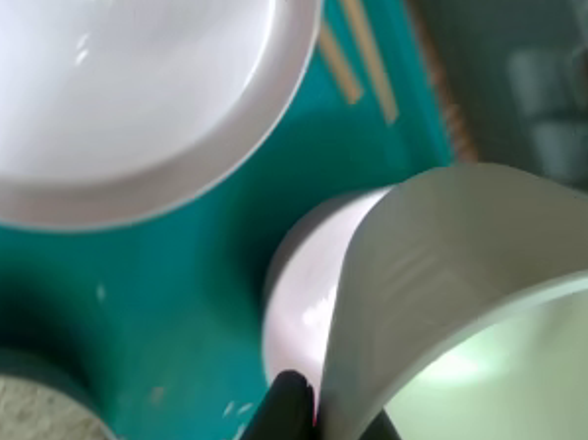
Distance of the spot at <52, 91> from camera < 7 inches? Write 1 for yes and 0 for no.
0
Distance of the spot at <229, 358> from camera < 5 inches? Write 1 for yes and 0 for no.
0
Distance of the spot at <449, 234> from camera < 2.7 inches? Write 1 for yes and 0 for no.
0
Distance of the spot at <297, 110> from camera < 18 inches? Write 1 for yes and 0 for no.
1
Distance of the spot at <71, 264> from camera < 21 inches? Write 1 for yes and 0 for no.
1
